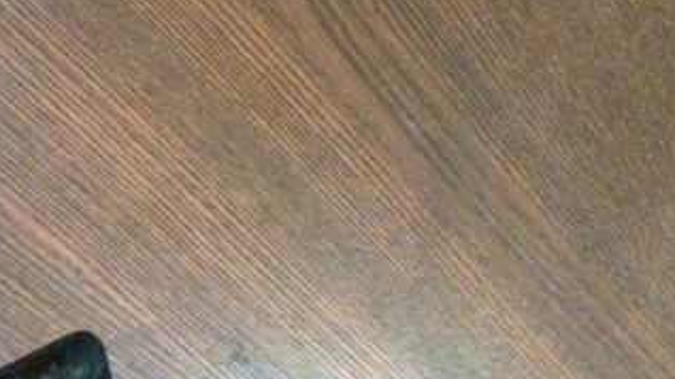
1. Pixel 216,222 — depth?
~0.244 metres
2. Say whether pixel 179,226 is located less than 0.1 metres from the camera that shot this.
No
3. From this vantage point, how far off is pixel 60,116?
~0.227 metres
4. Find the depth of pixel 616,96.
~0.253 metres
